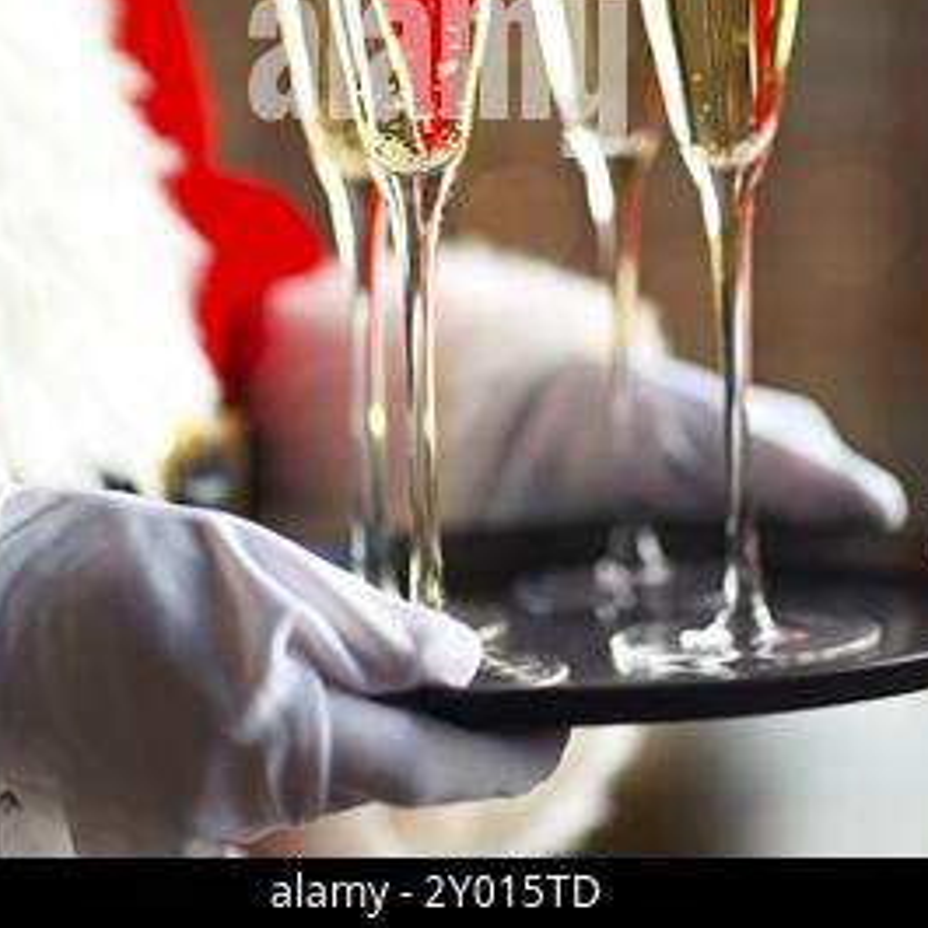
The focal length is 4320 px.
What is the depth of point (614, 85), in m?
1.224
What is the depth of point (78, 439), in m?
1.167
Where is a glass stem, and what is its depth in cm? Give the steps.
Position in the image: (737, 393)
Edge pixels: (726, 173), (744, 646)
Span in pixels = √((744 − 726)² + (646 − 173)²) = 473 px
Physical span ≈ 12.3 cm
Distance = focal length × physical span / span in pixels = 4320 × 12.3 / 473 = 112.3 cm
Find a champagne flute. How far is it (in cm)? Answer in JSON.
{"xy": [411, 15], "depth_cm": 105.8}
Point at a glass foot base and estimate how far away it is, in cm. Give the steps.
Position in the image: (740, 646)
Edge pixels: (614, 653), (877, 635)
Span in pixels = √((877 − 614)² + (653 − 635)²) = 264 px
Physical span ≈ 6.7 cm
Distance = focal length × physical span / span in pixels = 4320 × 6.7 / 264 = 109.6 cm
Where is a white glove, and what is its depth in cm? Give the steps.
Position in the image: (551, 407)
Edge pixels: (271, 358), (901, 492)
Span in pixels = √((901 − 271)² + (492 − 358)²) = 644 px
Physical span ≈ 19.1 cm
Distance = focal length × physical span / span in pixels = 4320 × 19.1 / 644 = 128.1 cm
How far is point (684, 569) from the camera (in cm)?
123.8
